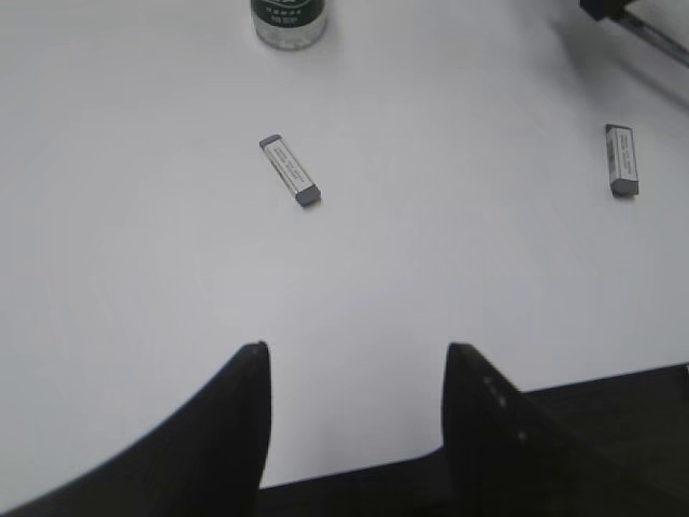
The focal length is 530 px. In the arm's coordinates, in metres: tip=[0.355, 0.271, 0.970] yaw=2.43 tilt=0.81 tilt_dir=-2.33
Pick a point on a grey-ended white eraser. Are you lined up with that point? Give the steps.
Grey-ended white eraser: at (620, 137)
Where the gripper would land if lowered vertically: (332, 444)
Offset right in the picture ~ 0.206 m
Offset up in the picture ~ 0.212 m
Picture right, in the arm's axes = (cos(yaw), sin(yaw)) = (cos(2.43), sin(2.43)) = (-0.757, 0.653)
Picture up, in the arm's axes = (-sin(yaw), cos(yaw)) = (-0.653, -0.757)
Move = offset right * picture right + offset up * picture up = 0.206 * (-0.757, 0.653) + 0.212 * (-0.653, -0.757) = (-0.294, -0.026) m
New position = tip + move = (0.355, 0.271) + (-0.294, -0.026) = (0.061, 0.245) m
Length of the move = sqrt((-0.294)**2 + (-0.026)**2) = 0.295 m
Lined up (within 0.02 m)? 0.295 >= 0.02, so no
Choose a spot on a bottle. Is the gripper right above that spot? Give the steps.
Bottle: at (287, 24)
Where the gripper would land if lowered vertically: (332, 444)
Offset right in the picture ~ -0.040 m
Offset up in the picture ~ 0.294 m
Picture right, in the arm's axes = (cos(yaw), sin(yaw)) = (cos(2.43), sin(2.43)) = (-0.757, 0.653)
Picture up, in the arm's axes = (-sin(yaw), cos(yaw)) = (-0.653, -0.757)
Move = offset right * picture right + offset up * picture up = -0.040 * (-0.757, 0.653) + 0.294 * (-0.653, -0.757) = (-0.162, -0.249) m
New position = tip + move = (0.355, 0.271) + (-0.162, -0.249) = (0.193, 0.022) m
Length of the move = sqrt((-0.162)**2 + (-0.249)**2) = 0.297 m
Lined up (within 0.02 m)? 0.297 >= 0.02, so no
